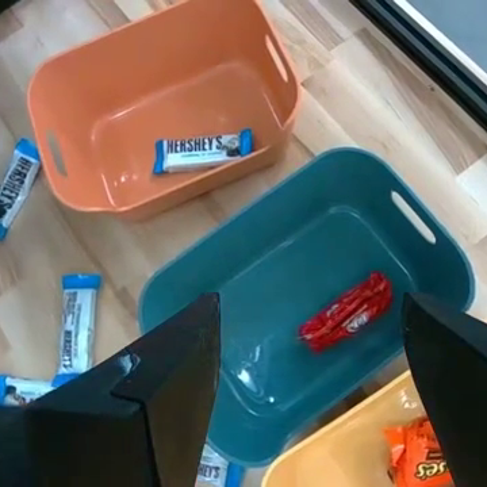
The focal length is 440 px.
Prompt: How much does the red candy at column 360, row 305 measure along its longest side?
[A] 17.0 centimeters
[B] 8.1 centimeters
Response: B

Prompt: what is distance of the teal bin to the camera
[A] 37.6 centimeters
[B] 16.6 centimeters
[C] 24.9 centimeters
Response: A

Prompt: Teleop here, how wide is the red candy at column 360, row 305 so I can set the jaws?
[A] 2.8 centimeters
[B] 4.5 centimeters
Response: A

Prompt: What's the z-distance of the red candy at column 360, row 305 from the camera?
[A] 19.2 centimeters
[B] 34.3 centimeters
[C] 6.0 centimeters
[D] 10.8 centimeters
Response: B

